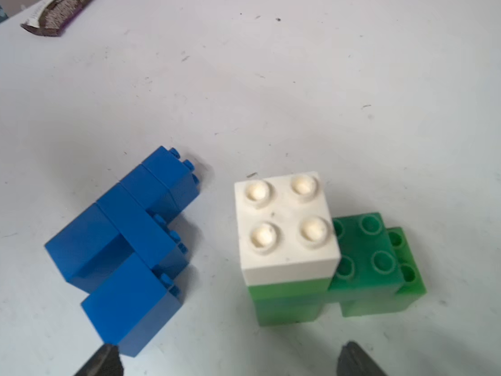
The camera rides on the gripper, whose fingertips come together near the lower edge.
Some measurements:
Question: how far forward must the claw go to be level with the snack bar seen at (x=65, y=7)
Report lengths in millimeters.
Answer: 376 millimeters

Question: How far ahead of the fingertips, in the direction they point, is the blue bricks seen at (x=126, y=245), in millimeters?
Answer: 93 millimeters

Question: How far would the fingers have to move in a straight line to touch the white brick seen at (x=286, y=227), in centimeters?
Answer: 4.2 centimeters

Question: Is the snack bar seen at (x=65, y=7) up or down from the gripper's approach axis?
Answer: up

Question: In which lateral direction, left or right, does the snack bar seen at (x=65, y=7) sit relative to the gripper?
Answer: left

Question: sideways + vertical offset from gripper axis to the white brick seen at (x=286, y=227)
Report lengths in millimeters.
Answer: right 19 millimeters and up 30 millimeters

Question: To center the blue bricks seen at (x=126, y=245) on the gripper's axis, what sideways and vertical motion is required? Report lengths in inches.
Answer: left 2.6 inches and down 1.2 inches

